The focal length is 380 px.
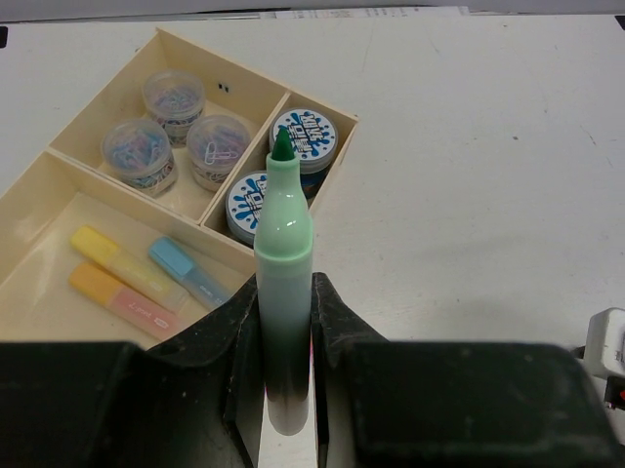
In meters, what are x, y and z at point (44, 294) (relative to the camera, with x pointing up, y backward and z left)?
(-0.051, -0.337, 0.231)

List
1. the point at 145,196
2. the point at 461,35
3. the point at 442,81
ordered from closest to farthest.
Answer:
1. the point at 145,196
2. the point at 442,81
3. the point at 461,35

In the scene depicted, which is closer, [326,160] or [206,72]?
[326,160]

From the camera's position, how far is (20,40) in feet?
1.45

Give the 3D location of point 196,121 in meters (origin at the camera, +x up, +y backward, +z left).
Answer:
(0.110, -0.361, 0.102)

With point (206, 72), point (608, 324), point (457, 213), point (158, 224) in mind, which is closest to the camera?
point (608, 324)

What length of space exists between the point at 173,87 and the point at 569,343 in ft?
1.57

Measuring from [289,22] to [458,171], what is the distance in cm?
29.6

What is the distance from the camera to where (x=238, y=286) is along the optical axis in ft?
1.18

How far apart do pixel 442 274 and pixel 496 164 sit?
0.552 feet

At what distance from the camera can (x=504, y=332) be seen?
383 mm

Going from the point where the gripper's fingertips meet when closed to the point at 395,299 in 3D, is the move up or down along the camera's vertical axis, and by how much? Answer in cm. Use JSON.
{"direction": "down", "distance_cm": 4.5}

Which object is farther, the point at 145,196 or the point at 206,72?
the point at 206,72

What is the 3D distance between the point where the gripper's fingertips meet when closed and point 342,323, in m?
0.06

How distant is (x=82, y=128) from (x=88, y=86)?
123 millimetres

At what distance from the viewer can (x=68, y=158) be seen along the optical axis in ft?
1.03

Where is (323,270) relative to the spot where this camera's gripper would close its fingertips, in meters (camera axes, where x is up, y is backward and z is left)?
(-0.016, -0.234, -0.024)

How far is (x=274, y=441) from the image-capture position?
31.8 cm

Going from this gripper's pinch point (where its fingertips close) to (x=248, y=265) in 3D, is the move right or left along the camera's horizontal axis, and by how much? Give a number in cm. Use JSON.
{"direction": "left", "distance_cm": 4.3}

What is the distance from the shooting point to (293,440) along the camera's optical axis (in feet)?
1.04

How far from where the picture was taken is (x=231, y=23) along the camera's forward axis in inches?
19.52

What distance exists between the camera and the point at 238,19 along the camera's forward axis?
1.668 ft

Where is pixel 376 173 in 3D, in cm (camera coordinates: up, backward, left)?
(7.3, -43.5, -8.1)

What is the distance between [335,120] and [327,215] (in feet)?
0.32

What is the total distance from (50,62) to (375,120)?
383 mm

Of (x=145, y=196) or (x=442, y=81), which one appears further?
(x=442, y=81)

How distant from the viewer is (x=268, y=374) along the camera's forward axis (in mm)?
93
